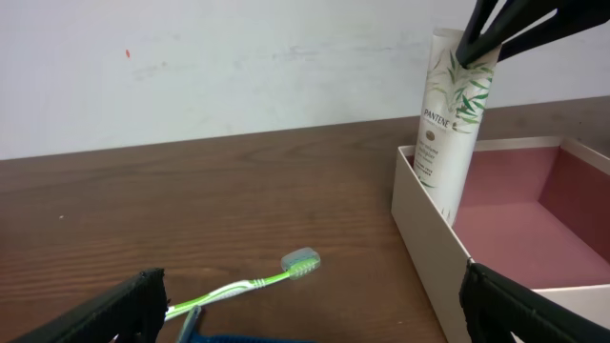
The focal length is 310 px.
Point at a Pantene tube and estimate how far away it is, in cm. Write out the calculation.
Location: (456, 93)
Edges: (420, 118), (476, 133)
Apparent size = √((476 - 420)² + (133 - 118)²) = 58 px
Actual size ≈ 4.9 cm
Distance from the camera = focal length × actual size / apparent size = 310 × 4.9 / 58 = 26.2 cm
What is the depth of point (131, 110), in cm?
56.3
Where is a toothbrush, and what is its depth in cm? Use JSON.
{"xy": [301, 261], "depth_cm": 31.5}
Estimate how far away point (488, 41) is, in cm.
20.4
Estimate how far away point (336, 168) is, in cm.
48.9
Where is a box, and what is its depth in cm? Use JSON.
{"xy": [530, 229], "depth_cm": 35.0}
